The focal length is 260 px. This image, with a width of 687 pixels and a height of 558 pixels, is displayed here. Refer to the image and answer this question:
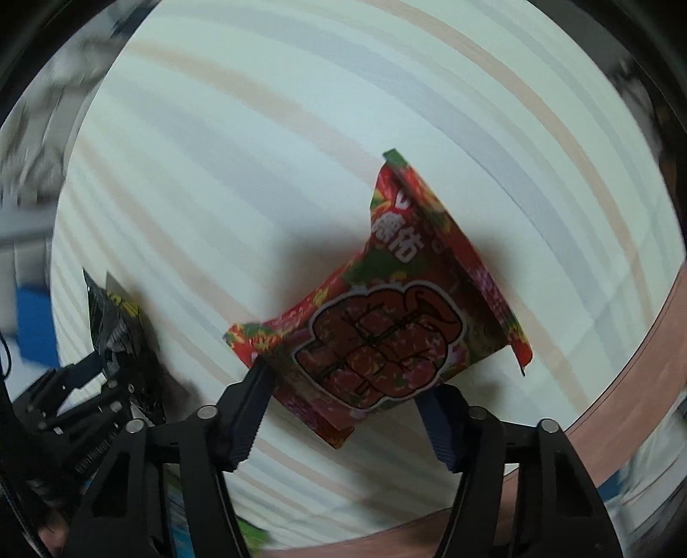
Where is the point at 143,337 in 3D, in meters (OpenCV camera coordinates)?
(-0.127, 0.030, 0.129)

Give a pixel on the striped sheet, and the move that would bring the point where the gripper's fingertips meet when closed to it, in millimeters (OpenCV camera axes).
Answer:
(257, 128), offset (-37, -104, -39)

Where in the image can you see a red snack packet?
(386, 309)

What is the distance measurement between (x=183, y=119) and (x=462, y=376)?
0.185 meters

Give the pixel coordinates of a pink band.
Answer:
(639, 386)

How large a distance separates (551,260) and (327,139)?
0.352 ft

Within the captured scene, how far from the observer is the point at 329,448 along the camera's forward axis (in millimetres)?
137

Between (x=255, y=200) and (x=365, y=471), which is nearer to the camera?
(x=255, y=200)

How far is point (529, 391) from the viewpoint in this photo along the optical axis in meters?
0.108

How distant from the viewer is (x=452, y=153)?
8.4 cm

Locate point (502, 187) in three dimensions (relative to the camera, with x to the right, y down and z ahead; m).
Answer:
(0.062, -0.040, 0.084)

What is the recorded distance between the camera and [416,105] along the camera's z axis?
8.0 centimetres

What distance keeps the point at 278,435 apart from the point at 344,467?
47 millimetres

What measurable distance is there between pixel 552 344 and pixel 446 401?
0.072 meters

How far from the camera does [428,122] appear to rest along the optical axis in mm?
82

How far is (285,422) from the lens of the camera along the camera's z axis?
0.444 ft

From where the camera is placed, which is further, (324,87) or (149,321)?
(149,321)

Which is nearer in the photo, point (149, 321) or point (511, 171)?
point (511, 171)

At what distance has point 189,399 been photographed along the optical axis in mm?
144

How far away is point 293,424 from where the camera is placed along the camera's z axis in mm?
135
